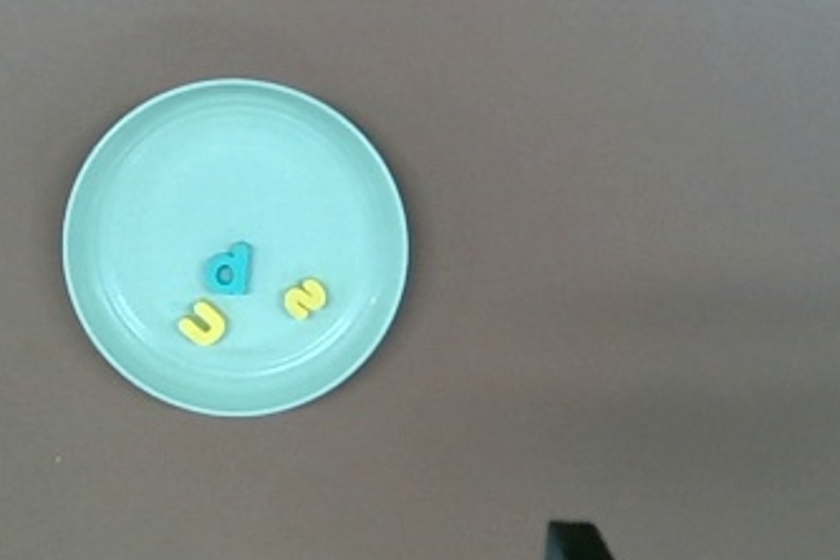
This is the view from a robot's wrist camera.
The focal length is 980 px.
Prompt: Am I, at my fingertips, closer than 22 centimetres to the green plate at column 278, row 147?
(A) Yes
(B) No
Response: B

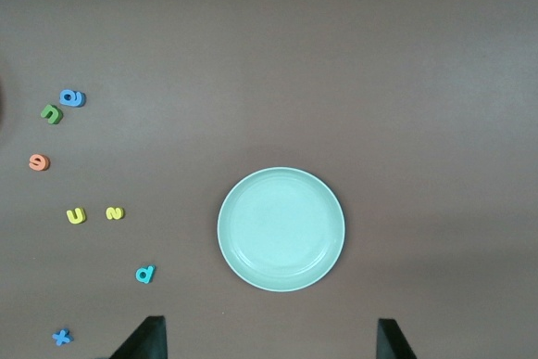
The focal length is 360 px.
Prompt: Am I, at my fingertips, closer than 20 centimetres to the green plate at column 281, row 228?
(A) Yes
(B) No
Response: B

